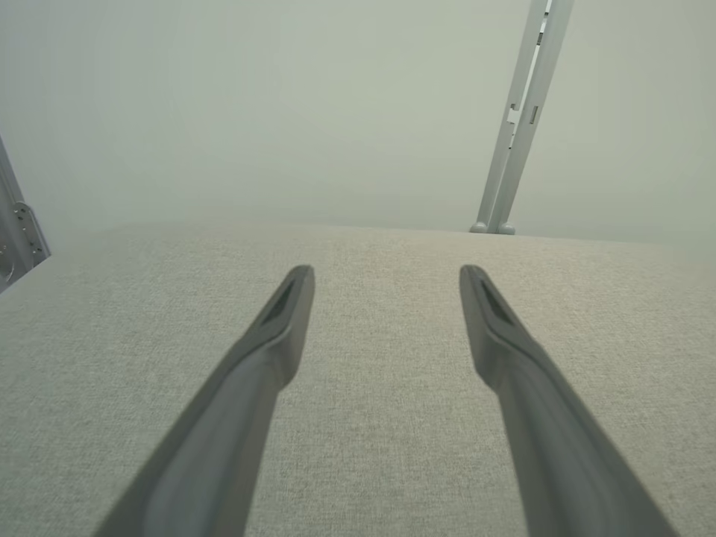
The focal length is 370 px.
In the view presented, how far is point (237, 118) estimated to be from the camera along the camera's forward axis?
2.227 ft

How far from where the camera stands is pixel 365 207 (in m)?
0.793

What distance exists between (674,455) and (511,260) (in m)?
0.239

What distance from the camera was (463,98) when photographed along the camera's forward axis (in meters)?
0.676

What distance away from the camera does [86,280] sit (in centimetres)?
35.7

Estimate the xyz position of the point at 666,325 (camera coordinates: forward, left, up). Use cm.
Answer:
(33.1, -29.9, -5.6)

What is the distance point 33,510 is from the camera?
19.1 cm

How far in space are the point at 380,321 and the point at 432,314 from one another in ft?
0.161

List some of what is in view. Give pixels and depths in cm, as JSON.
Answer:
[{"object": "grey upholstered cushion", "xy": [377, 462], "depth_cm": 21.8}, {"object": "grey metal post", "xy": [521, 126], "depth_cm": 70.8}]

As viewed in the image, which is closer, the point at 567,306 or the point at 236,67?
the point at 567,306

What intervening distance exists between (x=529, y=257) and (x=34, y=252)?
3.213 ft

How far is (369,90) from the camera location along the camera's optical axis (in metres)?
0.662

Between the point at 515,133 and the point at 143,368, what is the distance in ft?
2.433

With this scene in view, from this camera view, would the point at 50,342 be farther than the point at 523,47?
No

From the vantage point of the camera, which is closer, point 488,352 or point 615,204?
point 488,352

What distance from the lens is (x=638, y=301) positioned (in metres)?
0.362

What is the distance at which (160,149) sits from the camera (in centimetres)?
70.5

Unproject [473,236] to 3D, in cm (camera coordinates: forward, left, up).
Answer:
(48.5, -15.9, 4.5)
